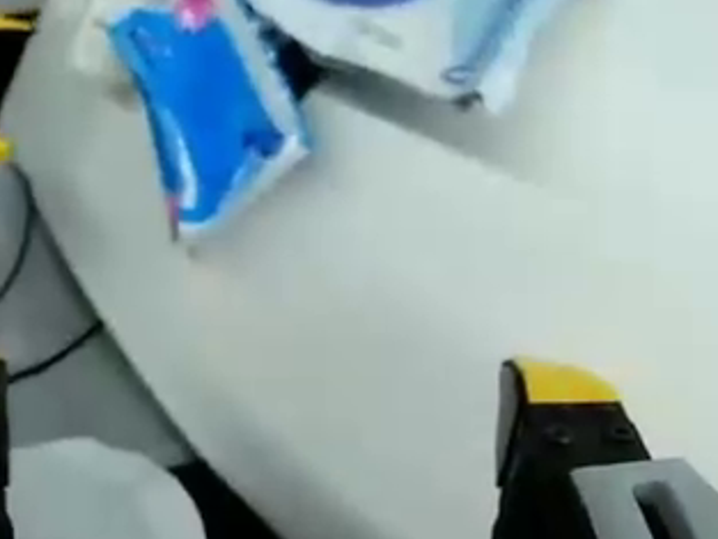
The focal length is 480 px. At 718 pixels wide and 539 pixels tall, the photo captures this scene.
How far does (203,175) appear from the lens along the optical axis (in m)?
0.193

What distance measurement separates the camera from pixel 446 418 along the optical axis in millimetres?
174

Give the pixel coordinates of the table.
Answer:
(675, 161)

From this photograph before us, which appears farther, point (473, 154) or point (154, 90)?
point (154, 90)

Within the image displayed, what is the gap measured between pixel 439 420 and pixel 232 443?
0.105 meters

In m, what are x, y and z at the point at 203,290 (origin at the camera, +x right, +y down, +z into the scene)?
(-0.080, 0.012, 0.244)

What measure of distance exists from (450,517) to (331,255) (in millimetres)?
120

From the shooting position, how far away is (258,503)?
213 mm

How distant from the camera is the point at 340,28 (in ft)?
0.566

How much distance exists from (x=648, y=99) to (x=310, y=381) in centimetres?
16.9

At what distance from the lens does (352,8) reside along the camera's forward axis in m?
0.176

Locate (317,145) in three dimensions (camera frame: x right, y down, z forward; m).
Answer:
(-0.018, -0.056, 0.213)

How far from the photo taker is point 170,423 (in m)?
0.259

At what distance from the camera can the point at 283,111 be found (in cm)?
18.3

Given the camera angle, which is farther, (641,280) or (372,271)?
(372,271)

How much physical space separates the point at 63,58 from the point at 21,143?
0.369 feet

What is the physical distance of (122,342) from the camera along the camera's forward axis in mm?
280

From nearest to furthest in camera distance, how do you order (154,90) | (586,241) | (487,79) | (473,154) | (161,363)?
1. (487,79)
2. (586,241)
3. (473,154)
4. (154,90)
5. (161,363)
